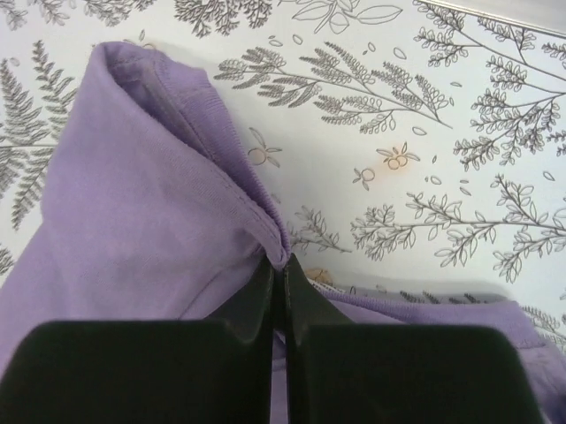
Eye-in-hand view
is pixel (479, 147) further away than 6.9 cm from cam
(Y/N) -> Y
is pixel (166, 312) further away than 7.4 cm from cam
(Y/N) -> Y
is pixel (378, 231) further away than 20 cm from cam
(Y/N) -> N
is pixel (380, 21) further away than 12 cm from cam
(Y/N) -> Y
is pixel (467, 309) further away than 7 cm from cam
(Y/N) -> Y
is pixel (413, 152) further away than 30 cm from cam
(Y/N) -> N
